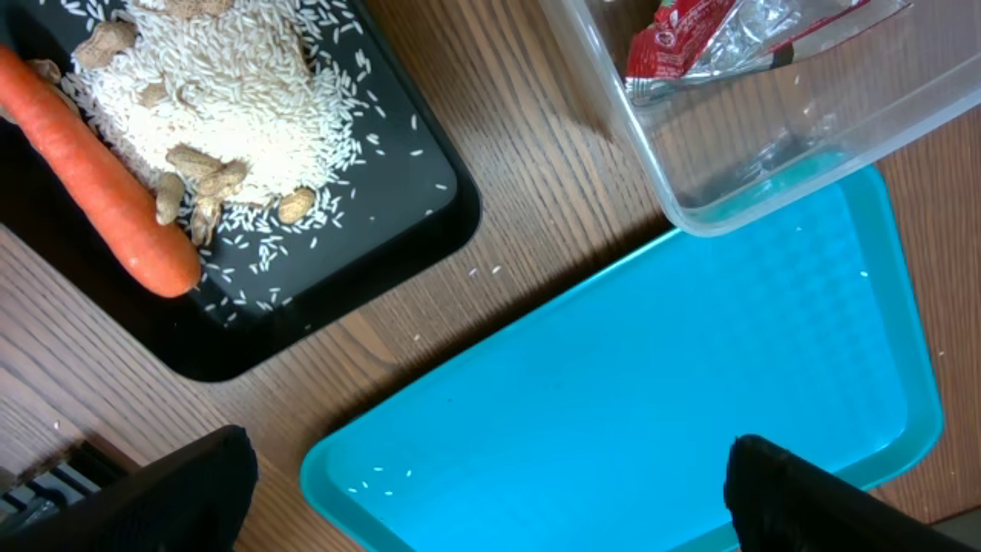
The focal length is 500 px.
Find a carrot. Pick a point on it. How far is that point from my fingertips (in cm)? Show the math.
Where the fingertips would meet: pixel (487, 453), depth ≈ 9.5 cm
Carrot: pixel (155, 252), depth ≈ 24.1 cm
Ahead = object depth - fingertip depth = 24.1 - 9.5 = 14.6 cm
Right of the fingertips ≈ -16.4 cm
Down from the fingertips ≈ -4.6 cm
Distance = √(ahead² + right² + down²) = √(14.6² + (-16.4)² + (-4.6)²) = 22.4 cm
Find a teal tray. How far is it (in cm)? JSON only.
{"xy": [549, 446], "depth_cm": 36.3}
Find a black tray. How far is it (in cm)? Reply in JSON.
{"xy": [410, 221], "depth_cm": 27.7}
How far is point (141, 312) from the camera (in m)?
0.257
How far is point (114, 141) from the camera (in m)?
0.235
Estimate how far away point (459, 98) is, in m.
0.252
